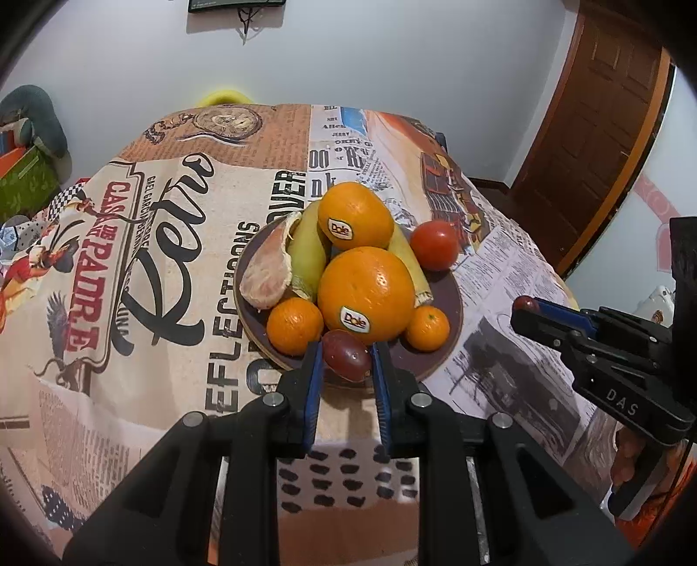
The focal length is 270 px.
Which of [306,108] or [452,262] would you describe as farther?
[306,108]

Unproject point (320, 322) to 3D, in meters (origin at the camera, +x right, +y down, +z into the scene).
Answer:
(-0.018, 0.027, 0.168)

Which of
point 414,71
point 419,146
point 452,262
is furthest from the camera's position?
point 414,71

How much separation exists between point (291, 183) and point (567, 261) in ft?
4.35

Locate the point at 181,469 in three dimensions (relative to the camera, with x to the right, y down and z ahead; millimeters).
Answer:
(-40, 46, 43)

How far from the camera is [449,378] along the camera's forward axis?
0.631 feet

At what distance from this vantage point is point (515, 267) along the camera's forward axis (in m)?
0.30

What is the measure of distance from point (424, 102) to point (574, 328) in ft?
4.98

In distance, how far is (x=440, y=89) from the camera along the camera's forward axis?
115.3 centimetres

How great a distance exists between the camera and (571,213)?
1.36 meters

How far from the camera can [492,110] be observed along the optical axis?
132.9 centimetres

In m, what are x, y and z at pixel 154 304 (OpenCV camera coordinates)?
(-0.161, 0.020, 0.179)

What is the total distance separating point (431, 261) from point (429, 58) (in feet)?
4.61

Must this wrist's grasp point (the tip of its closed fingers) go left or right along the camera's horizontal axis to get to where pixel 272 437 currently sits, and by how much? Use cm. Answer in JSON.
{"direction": "left", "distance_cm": 2.1}

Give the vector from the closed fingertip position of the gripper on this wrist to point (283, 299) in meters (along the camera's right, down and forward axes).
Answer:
(-0.041, -0.023, 0.035)

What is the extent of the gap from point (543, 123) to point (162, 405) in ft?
7.78

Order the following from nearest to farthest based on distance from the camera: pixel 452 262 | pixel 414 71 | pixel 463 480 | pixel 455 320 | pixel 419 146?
pixel 463 480 → pixel 455 320 → pixel 452 262 → pixel 419 146 → pixel 414 71

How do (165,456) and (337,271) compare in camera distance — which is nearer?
(165,456)

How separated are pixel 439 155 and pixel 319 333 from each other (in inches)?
18.46

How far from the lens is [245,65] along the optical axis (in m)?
0.81

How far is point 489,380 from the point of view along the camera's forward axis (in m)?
0.20

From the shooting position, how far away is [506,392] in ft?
0.63

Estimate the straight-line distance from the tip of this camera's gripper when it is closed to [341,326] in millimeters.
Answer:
35

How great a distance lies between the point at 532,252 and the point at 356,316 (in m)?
0.34

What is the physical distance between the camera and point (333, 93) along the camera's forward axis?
105.3 cm

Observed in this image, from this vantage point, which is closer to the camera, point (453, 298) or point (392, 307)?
point (392, 307)

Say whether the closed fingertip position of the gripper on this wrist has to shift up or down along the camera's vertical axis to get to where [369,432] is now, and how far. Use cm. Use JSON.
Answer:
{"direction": "down", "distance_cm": 6.4}
